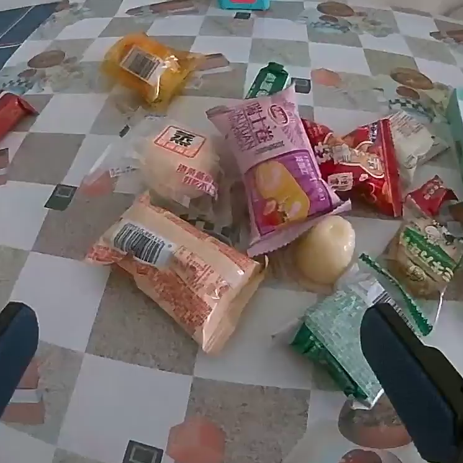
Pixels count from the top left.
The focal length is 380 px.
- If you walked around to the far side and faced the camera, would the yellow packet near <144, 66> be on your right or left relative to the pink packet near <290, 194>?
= right
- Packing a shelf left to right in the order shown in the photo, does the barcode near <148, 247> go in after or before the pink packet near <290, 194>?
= before
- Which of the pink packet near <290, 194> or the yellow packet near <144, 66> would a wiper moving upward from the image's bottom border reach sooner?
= the pink packet
